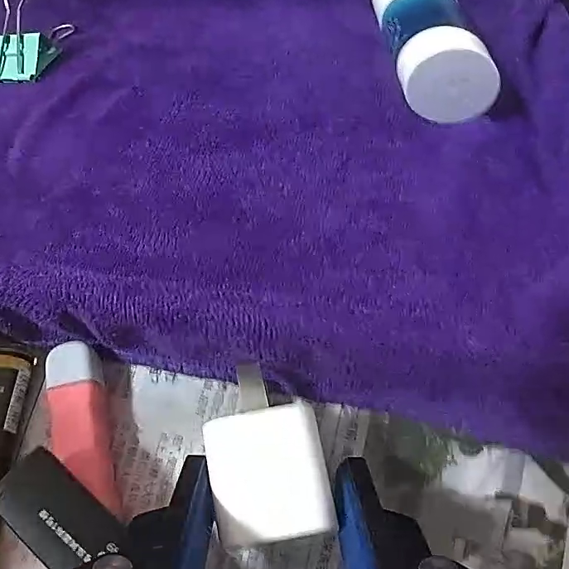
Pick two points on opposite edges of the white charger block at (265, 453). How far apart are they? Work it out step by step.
True span ~ 2.6 cm
Edge pixels: (207, 464), (321, 443)
Apparent span = sqrt((321 - 207)**2 + (464 - 443)**2) = 116 px
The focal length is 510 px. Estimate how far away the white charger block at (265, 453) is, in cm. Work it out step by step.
Depth = focal length * true span / apparent span = 510 * 2.6 / 116 = 11.4 cm
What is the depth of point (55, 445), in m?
0.127
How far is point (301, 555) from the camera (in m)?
0.120
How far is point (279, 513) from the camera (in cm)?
10.5
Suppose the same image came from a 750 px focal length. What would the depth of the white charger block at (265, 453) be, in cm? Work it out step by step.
Depth = focal length * true span / apparent span = 750 * 2.6 / 116 = 16.8 cm
